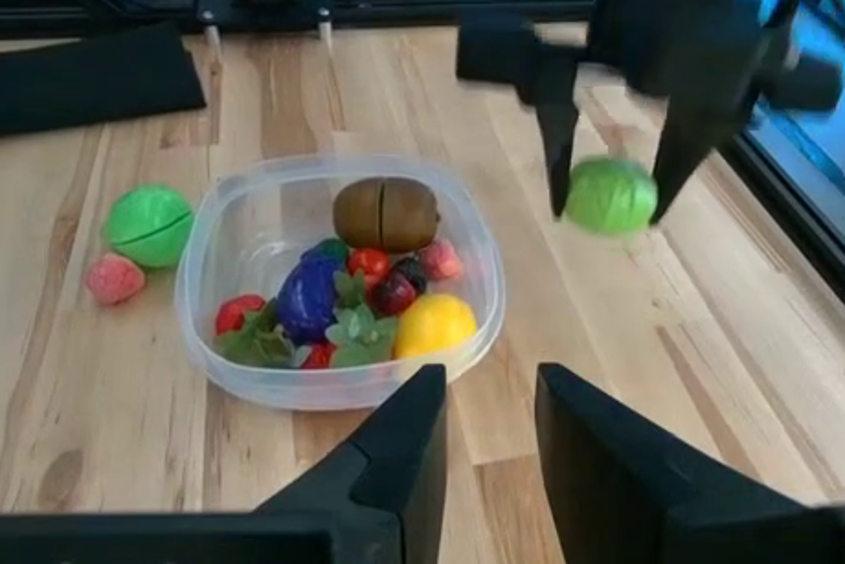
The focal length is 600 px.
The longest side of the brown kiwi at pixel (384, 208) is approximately 6 centimetres.
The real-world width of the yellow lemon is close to 4 centimetres.
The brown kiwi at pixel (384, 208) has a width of 4 centimetres.
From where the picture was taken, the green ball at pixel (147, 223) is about 34 centimetres away.
